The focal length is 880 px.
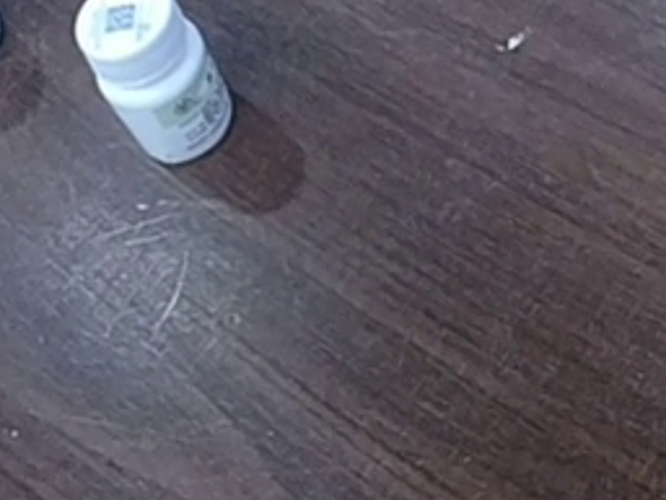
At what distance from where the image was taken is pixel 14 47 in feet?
0.90

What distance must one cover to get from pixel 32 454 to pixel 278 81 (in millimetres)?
123

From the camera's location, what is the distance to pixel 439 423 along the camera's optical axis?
0.665 ft

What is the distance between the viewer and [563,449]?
194 millimetres

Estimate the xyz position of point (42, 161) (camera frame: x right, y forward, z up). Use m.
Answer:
(-0.087, 0.253, 0.025)

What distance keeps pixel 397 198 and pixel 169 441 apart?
85 mm

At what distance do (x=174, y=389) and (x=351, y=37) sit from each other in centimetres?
11.0

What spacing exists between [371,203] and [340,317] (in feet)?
0.10

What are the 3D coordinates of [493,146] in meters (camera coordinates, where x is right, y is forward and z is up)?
(0.042, 0.227, 0.027)

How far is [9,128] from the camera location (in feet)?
0.85

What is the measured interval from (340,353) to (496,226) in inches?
1.98

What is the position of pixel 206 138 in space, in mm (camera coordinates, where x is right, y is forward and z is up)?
(-35, 237, 30)

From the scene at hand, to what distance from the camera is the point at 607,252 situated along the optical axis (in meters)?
0.21

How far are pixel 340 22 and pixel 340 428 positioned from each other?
11.8cm

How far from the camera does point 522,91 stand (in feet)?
0.76

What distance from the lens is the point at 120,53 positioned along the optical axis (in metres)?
0.20

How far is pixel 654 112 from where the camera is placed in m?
0.22

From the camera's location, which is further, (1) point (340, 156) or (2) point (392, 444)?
(1) point (340, 156)

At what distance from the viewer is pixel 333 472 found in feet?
0.67
